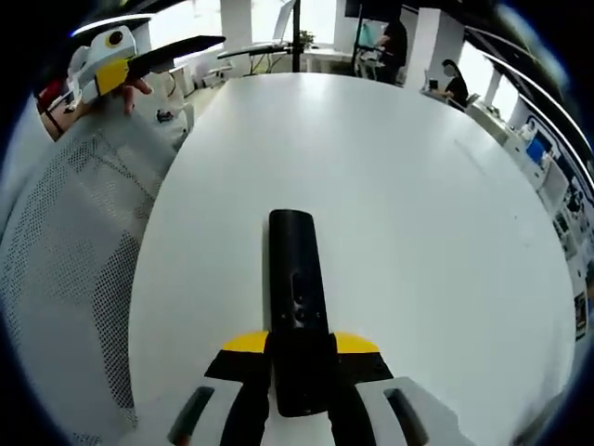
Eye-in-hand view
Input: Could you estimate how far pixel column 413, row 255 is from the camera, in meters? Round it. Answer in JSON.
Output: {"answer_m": 0.16}
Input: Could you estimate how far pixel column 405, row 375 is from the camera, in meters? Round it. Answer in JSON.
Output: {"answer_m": 0.10}
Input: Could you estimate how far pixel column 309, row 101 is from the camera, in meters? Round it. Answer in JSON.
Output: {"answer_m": 0.33}
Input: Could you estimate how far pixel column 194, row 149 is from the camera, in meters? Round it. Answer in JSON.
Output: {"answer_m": 0.24}
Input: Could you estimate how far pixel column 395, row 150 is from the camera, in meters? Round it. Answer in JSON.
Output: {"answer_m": 0.25}
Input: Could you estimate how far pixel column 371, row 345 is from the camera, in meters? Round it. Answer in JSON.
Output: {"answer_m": 0.09}
